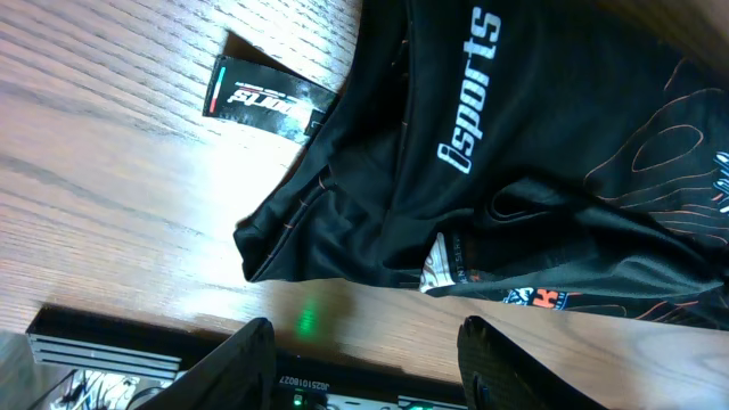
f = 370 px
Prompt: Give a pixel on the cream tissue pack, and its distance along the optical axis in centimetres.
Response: Not visible.

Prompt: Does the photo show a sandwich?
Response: No.

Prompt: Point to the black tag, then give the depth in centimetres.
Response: column 268, row 96, 14.9 cm

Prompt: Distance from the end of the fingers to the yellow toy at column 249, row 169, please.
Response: Not in frame.

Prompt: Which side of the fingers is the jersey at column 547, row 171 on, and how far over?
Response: Right: 7.7 cm.

